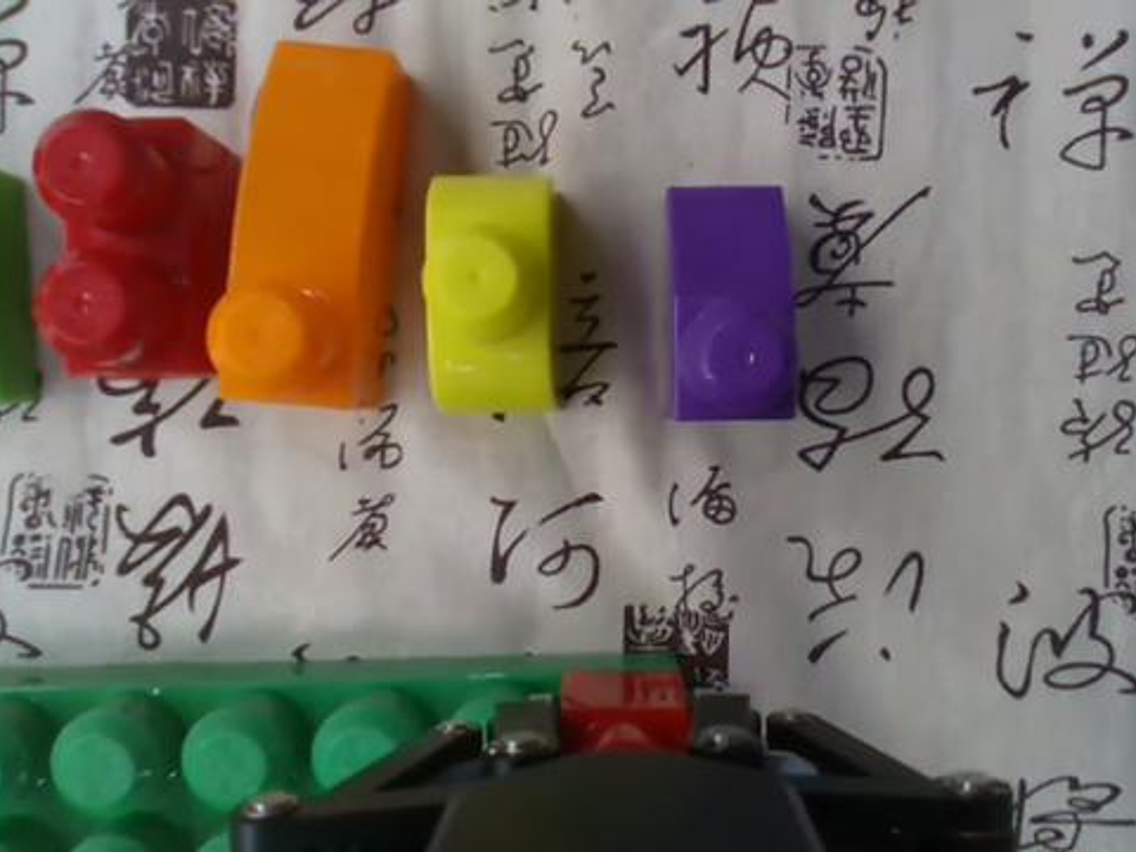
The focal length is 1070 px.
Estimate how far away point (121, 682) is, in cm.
27.7
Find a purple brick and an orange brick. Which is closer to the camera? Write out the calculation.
Purple brick: pixel (727, 233), depth ≈ 27.3 cm
Orange brick: pixel (297, 318), depth ≈ 24.0 cm
Compare the depths: 24.0 < 27.3
Closer: orange brick
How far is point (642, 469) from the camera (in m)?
0.297
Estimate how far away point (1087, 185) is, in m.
0.299
